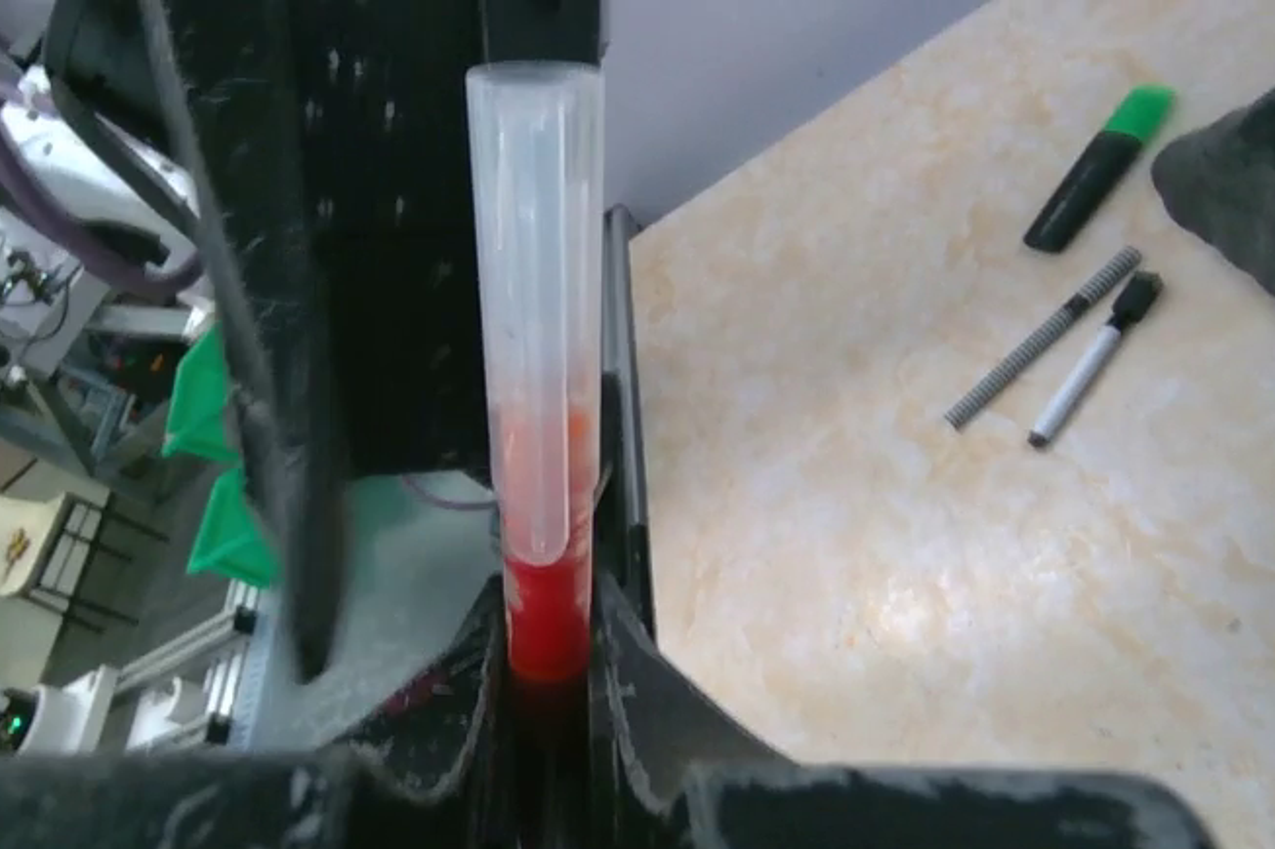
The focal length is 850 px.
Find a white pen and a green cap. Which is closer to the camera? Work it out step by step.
White pen: at (1143, 291), depth ≈ 42.5 cm
Green cap: at (1137, 121), depth ≈ 46.9 cm
Compare the depths: 42.5 < 46.9
Closer to the camera: white pen
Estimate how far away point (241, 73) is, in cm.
12.8
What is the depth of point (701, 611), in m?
0.536
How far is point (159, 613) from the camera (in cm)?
314.2
